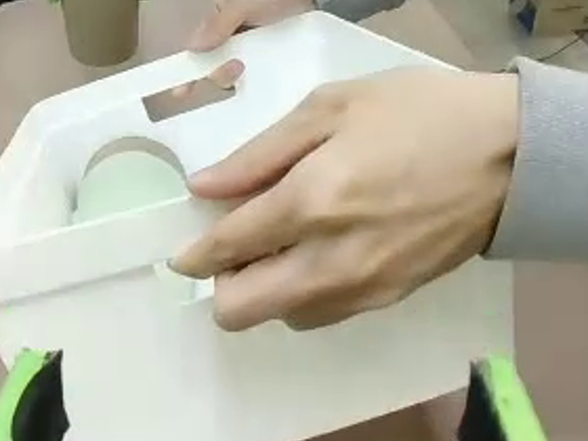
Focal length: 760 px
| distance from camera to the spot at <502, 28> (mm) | 2481 |
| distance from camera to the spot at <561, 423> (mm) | 560 |
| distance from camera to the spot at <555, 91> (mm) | 260 |
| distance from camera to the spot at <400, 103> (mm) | 270 |
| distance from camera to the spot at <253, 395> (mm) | 370 |
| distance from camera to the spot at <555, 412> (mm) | 566 |
